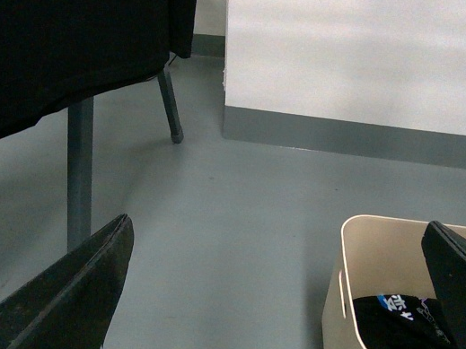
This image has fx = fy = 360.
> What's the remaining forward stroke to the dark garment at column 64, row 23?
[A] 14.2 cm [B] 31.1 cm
B
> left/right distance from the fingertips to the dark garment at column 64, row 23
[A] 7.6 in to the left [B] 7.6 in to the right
A
